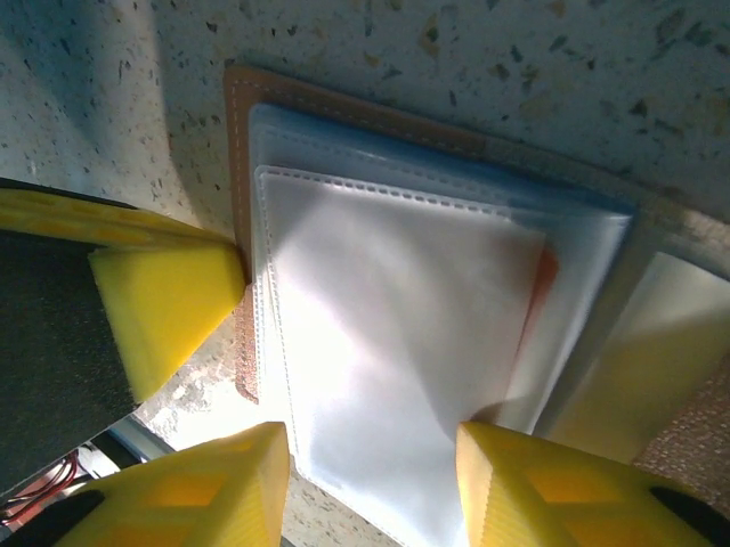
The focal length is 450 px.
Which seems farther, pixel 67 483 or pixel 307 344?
pixel 67 483

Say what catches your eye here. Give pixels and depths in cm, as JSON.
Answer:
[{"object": "credit cards", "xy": [545, 283], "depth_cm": 7.0}]

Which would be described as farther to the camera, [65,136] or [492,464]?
[65,136]

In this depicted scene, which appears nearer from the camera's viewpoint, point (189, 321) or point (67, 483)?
point (189, 321)

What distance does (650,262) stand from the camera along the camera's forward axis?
0.068m

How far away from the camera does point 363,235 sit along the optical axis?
0.274 feet

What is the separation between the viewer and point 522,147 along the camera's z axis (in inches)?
2.81

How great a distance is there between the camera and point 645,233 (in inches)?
2.65

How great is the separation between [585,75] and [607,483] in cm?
5.9

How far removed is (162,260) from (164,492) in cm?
4.7

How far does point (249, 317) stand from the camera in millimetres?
130

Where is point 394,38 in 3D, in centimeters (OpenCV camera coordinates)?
(0.5, -4.0, 7.5)

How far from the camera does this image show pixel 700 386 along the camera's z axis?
72mm

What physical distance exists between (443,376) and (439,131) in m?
0.046

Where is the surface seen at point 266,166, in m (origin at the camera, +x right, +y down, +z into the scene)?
(-0.020, -0.023, 0.091)

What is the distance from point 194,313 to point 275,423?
3.4cm

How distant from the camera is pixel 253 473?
0.070 m

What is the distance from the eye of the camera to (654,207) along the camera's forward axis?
0.214 ft
